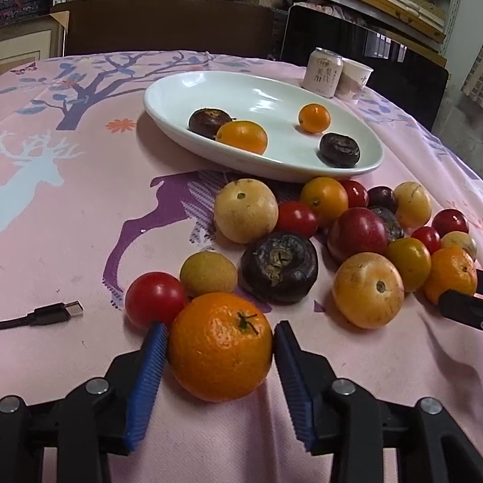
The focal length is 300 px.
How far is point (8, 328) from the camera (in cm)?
12.4
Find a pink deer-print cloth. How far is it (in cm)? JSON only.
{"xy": [47, 192], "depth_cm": 19.8}
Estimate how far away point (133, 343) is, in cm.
13.7
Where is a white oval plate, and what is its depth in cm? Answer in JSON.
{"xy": [271, 103], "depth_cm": 36.4}
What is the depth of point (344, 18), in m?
0.986
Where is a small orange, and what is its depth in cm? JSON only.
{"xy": [219, 339], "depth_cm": 10.5}
